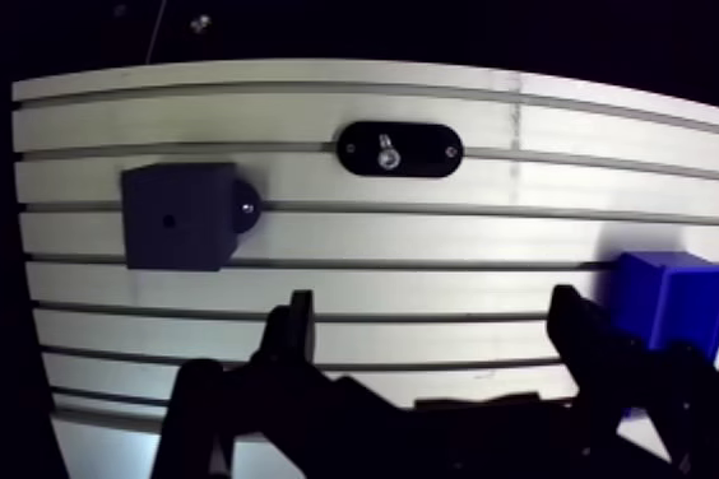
Query: Looking at the picture, what's the actual width of the dark blue-grey block? Tell me briefly.
Result: It's about 7.8 centimeters across.
Query: narrower than 2.7 centimeters, the black oval holder? (yes/no)
Result: no
Query: Along the viewing direction, how far away is the black oval holder? Tell me briefly.
Result: Estimated at 38.9 centimeters.
Query: I want to know how far the dark blue-grey block is from the camera. Tell me briefly.
Result: Somewhere near 33.9 centimeters.
